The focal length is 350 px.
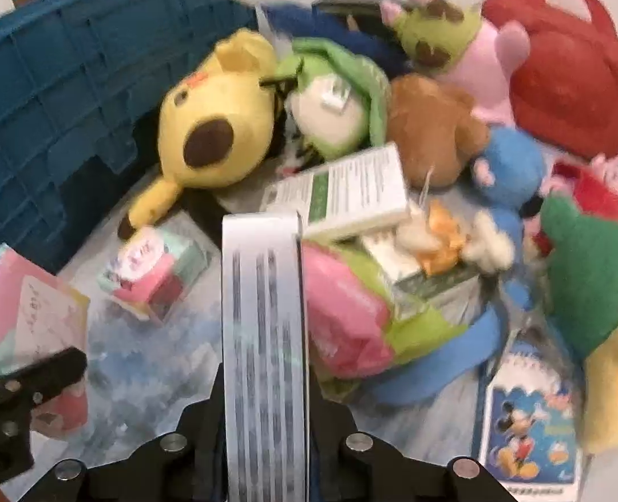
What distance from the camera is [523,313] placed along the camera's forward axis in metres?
0.239

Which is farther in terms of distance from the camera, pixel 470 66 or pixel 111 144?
pixel 470 66

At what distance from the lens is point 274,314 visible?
0.088m

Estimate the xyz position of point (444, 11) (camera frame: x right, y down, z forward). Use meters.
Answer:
(0.182, -0.306, 0.351)

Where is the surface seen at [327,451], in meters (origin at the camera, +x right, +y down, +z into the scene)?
(0.006, 0.049, 0.077)

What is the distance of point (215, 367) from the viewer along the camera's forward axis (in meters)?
0.272

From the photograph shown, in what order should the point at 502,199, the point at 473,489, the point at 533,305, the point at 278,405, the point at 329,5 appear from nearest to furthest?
the point at 473,489 → the point at 278,405 → the point at 533,305 → the point at 502,199 → the point at 329,5

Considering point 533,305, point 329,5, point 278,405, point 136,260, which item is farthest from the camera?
point 329,5

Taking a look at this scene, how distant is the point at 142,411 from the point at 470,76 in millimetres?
536

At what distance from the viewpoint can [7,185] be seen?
0.232 metres

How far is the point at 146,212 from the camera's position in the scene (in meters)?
0.372

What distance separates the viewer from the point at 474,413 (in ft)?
0.767

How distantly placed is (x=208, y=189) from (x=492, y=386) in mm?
356

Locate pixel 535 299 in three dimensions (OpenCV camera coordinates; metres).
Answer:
(0.200, 0.038, 0.261)

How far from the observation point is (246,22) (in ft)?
1.629

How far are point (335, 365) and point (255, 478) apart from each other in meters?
0.121

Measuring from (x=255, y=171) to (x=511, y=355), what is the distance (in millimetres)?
362

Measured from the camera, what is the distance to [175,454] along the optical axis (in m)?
0.068

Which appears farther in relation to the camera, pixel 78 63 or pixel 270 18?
pixel 270 18

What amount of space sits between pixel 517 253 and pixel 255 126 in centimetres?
28.8

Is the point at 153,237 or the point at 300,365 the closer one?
the point at 300,365

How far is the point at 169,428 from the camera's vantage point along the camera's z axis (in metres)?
0.236

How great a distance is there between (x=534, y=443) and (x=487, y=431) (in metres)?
0.045
